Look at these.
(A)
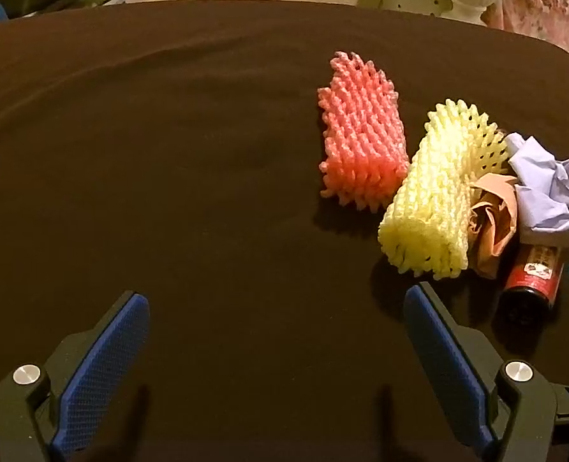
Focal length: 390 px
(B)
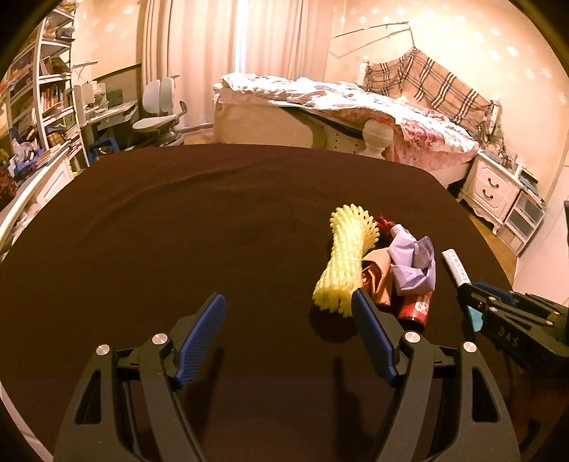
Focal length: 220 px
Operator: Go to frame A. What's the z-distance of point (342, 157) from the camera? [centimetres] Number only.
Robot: 16.3
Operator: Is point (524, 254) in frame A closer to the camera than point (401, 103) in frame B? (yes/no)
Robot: yes
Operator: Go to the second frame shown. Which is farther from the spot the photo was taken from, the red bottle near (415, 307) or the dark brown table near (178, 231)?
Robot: dark brown table
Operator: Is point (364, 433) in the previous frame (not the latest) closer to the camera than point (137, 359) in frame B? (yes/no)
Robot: no
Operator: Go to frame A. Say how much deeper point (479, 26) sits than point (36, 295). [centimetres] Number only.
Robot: 19.9
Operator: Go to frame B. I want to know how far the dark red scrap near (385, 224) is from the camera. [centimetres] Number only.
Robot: 20.1
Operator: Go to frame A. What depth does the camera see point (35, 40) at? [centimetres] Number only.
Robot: 30.4
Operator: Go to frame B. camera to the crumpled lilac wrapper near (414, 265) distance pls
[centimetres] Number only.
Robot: 14.1
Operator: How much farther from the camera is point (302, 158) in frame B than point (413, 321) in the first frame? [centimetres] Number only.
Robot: 23.1
